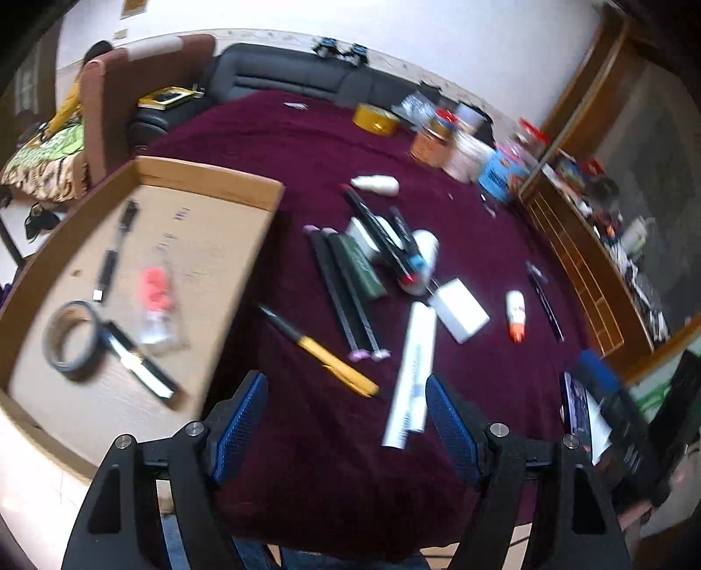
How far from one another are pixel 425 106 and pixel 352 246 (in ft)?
4.644

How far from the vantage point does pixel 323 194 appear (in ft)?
1.102

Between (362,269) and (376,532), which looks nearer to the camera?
(376,532)

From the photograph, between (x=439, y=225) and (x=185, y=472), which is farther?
(x=439, y=225)

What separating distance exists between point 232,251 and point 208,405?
0.461ft

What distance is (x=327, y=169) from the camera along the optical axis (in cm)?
38.0

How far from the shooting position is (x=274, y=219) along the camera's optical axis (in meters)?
0.278

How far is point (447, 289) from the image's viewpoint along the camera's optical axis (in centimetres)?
26.4

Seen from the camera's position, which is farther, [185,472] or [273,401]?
[273,401]

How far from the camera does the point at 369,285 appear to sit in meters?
0.252

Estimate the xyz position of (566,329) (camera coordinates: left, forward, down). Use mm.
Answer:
(-397, 363, 49)

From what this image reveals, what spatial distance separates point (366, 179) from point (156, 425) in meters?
0.379

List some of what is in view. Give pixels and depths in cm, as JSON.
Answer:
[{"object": "shallow cardboard box", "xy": [206, 180], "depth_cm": 25.0}, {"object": "dark pen", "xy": [543, 298], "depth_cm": 37.6}, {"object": "tape roll", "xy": [375, 119], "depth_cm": 53.8}, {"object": "yellow-and-black knife", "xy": [320, 351], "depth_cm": 20.1}, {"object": "white tube", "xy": [412, 373], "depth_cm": 21.1}, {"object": "small orange-tipped bottle", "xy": [515, 316], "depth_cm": 29.7}]

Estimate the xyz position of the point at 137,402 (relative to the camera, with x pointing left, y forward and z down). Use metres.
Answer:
(0.137, 0.128, 0.066)

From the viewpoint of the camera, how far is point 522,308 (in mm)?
300

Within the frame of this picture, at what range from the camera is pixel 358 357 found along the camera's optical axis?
21.0 cm

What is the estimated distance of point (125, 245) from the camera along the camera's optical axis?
19.0 centimetres

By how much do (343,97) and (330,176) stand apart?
4.083 feet
